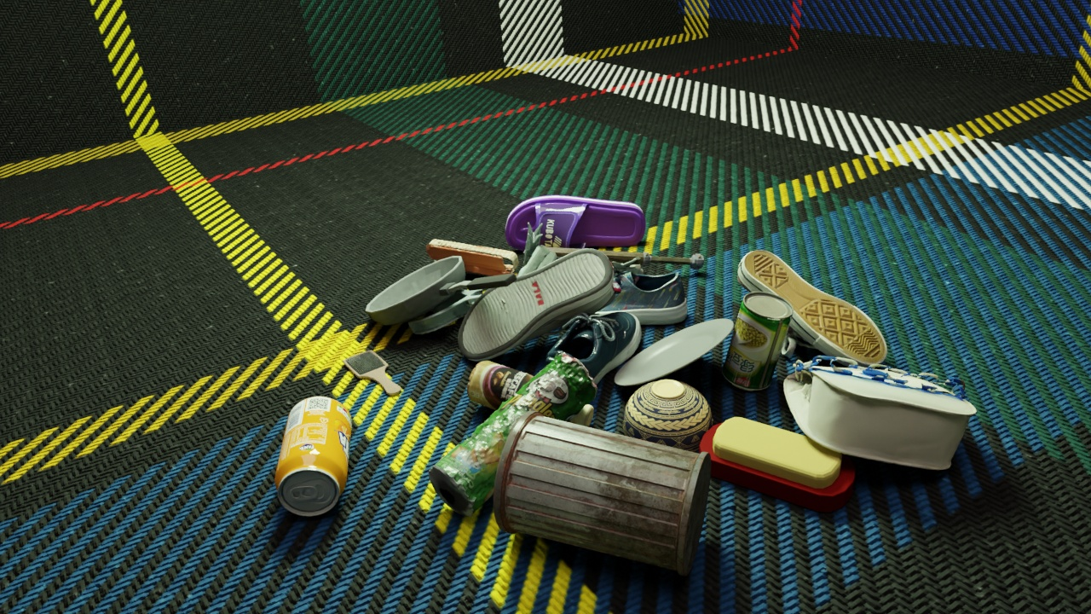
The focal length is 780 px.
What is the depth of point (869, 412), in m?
0.89
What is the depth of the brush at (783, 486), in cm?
89.7
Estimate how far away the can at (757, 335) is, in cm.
104.5
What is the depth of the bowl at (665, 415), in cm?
97.9
